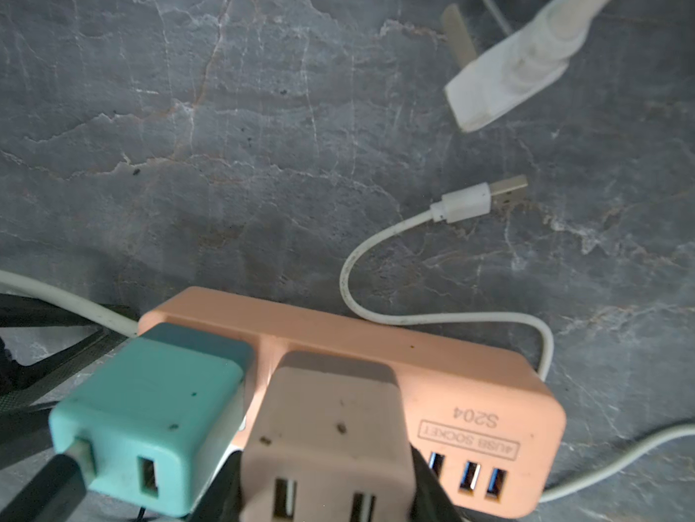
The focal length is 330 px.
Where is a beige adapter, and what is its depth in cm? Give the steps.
Position in the image: (327, 476)
Edge pixels: (250, 435), (412, 467)
Apparent size = sqrt((412 - 250)**2 + (467 - 435)**2) = 165 px
True size ~ 3.7 cm
Depth = focal length * true size / apparent size = 330 * 3.7 / 165 = 7.4 cm
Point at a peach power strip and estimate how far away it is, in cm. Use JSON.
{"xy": [486, 418], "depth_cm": 11.0}
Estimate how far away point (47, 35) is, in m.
0.158
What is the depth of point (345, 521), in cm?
7.5
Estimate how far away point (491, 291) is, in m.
0.140
